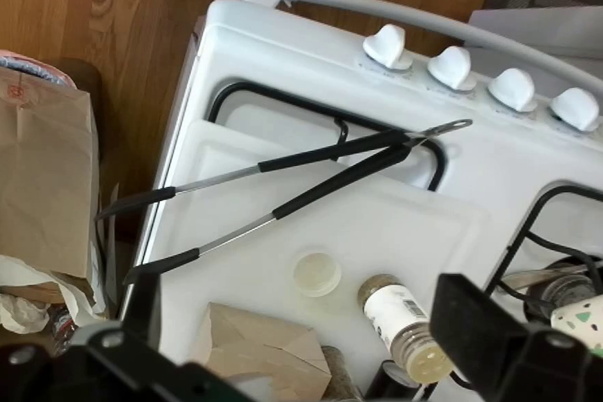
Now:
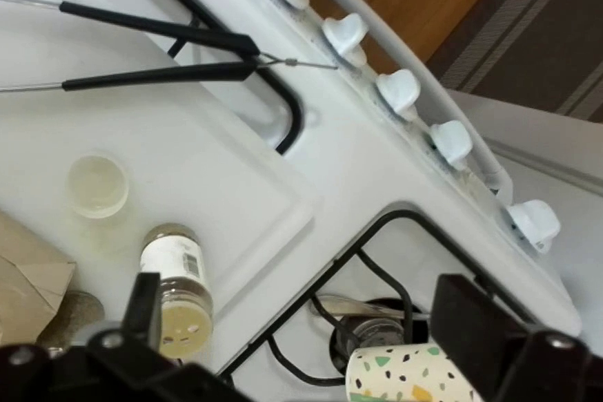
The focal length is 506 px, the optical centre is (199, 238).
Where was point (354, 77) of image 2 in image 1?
[471, 97]
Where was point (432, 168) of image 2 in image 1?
[565, 141]
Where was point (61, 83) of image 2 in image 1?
[271, 214]
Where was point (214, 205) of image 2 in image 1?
[403, 250]
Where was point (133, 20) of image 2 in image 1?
[310, 157]
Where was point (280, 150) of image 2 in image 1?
[434, 185]
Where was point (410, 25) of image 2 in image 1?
out of view
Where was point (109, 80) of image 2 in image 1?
[304, 201]
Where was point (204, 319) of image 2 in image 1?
hidden
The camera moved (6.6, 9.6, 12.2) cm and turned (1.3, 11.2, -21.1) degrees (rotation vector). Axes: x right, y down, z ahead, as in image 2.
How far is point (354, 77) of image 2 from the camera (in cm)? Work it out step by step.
Same point in image 1: (471, 97)
Lens distortion: small
With the camera's turn undone = (471, 97) rotated by (-1.3, -11.2, 21.1) degrees = (382, 201)
Parallax in y = 201 - 77 = 124 px
Pixels from centre = 201 - 238 = -37 px
Depth = (focal length * move down - pixels from centre * move ahead) / parallax = (506 * 9.6 - (-37) * 12.2) / 124 = (4857.6 - (-451.4)) / 124 = 5309 / 124 = 42.8 cm
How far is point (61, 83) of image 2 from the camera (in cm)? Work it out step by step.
Same point in image 1: (271, 214)
Lens distortion: small
With the camera's turn undone = (271, 214) rotated by (-1.3, -11.2, 21.1) degrees = (175, 235)
Parallax in y = 235 - 83 = 152 px
Pixels from centre = 235 - 238 = -3 px
Depth = (focal length * move down - pixels from centre * move ahead) / parallax = (506 * 9.6 - (-3) * 12.2) / 152 = (4857.6 - (-36.6)) / 152 = 4894.2 / 152 = 32.2 cm
